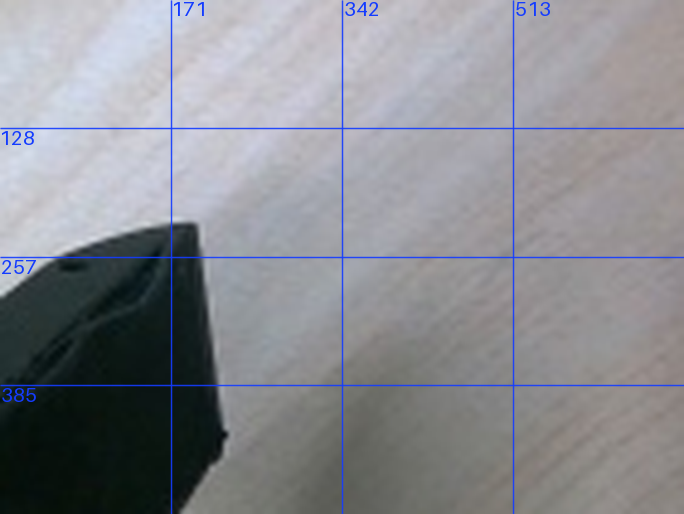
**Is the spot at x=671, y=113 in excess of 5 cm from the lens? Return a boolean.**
true

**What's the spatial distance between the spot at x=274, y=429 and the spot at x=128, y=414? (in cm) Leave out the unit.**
3.6

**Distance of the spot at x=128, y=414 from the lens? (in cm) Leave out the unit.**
8.2

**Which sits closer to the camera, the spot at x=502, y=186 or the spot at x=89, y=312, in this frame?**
spot at x=89, y=312

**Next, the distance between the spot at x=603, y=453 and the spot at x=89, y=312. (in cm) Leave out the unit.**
5.4

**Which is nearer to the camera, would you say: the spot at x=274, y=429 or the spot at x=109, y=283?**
spot at x=109, y=283

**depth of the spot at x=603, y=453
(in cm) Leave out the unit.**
10.7

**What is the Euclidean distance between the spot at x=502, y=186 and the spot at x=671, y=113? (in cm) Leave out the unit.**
2.0

